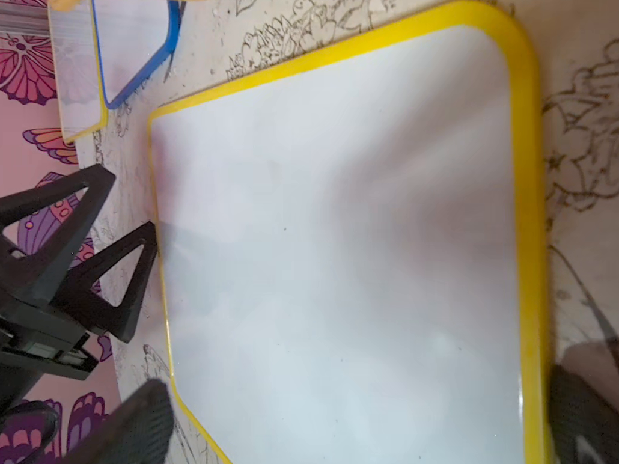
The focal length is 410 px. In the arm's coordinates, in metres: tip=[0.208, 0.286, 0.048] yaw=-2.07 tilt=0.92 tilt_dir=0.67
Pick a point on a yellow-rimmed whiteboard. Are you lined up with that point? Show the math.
Yellow-rimmed whiteboard: pixel (350, 192)
Going straight down, the gripper lands at: (453, 349)
Gap right in the picture ≈ -0.044 m
Gap up in the picture ≈ 0.036 m
Picture right, in the arm's axes = (cos(yaw), sin(yaw)) = (cos(-2.07), sin(-2.07)) = (-0.479, -0.878)
Picture up, in the arm's axes = (-sin(yaw), cos(yaw)) = (0.878, -0.479)
Move = gap right · picture right + gap up · picture up = -0.044 · (-0.479, -0.878) + 0.036 · (0.878, -0.479) = (0.053, 0.021) m
Goal = tip + move = (0.208, 0.286) + (0.053, 0.021) = (0.261, 0.307) m
Length of the move = √(0.053² + 0.021²) = 0.057 m
Lined up (within 0.02 m)? 0.057 ≥ 0.02, so no
